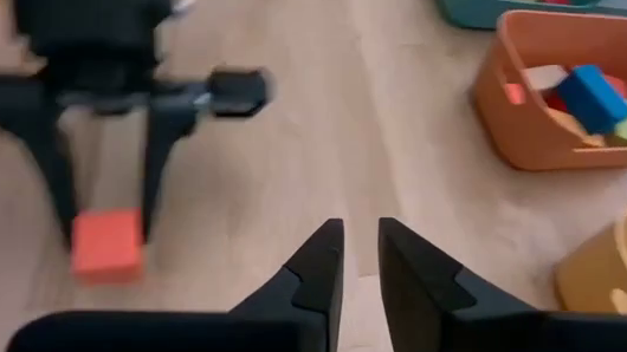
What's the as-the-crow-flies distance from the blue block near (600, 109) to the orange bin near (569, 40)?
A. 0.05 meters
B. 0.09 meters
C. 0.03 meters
B
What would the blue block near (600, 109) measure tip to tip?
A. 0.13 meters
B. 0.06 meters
B
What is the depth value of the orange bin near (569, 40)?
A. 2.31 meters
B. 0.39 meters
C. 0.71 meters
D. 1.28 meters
B
